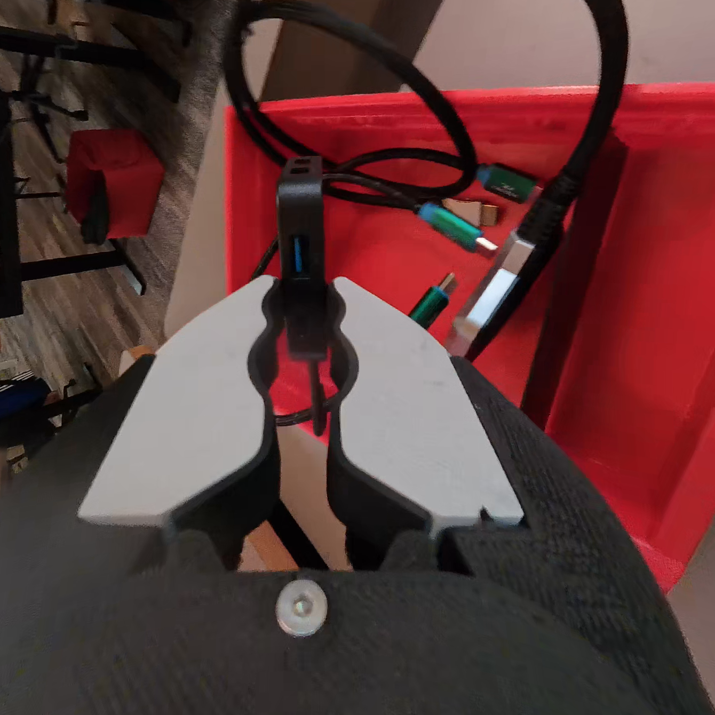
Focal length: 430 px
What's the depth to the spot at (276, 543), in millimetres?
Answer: 516 mm
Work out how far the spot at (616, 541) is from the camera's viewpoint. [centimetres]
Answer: 6.9 cm
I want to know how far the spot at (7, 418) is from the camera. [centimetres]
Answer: 273.3 cm
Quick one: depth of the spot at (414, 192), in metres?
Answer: 0.262 m
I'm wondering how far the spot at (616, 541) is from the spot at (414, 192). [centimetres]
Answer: 23.2 cm
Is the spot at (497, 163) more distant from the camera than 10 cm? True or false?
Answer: true
